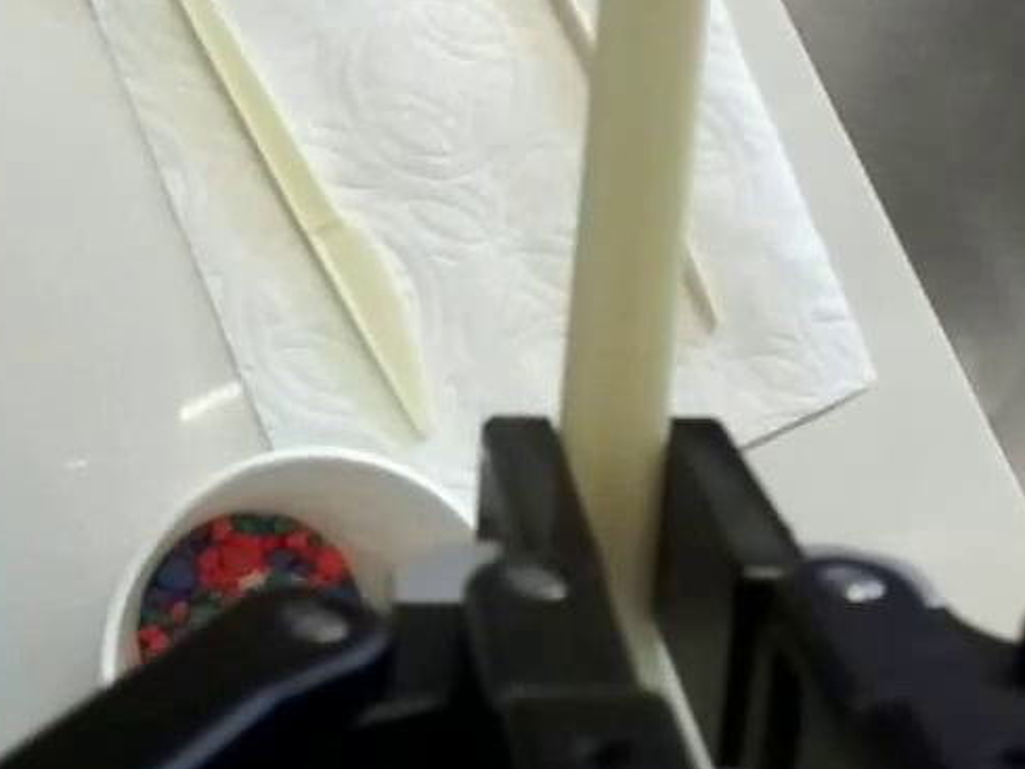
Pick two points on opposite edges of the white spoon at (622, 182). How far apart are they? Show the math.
Real size ~ 1.1 cm
Endpoints: (583, 179), (691, 189)
Apparent size = sqrt((691 - 583)**2 + (189 - 179)**2) = 108 px
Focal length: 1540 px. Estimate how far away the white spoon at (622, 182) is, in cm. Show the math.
Depth = focal length * real size / apparent size = 1540 * 1.1 / 108 = 15.7 cm
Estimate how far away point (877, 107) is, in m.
0.665
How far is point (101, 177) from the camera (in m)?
0.427
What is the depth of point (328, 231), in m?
0.436
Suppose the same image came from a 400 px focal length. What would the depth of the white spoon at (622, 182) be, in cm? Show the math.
Depth = focal length * real size / apparent size = 400 * 1.1 / 108 = 4.1 cm
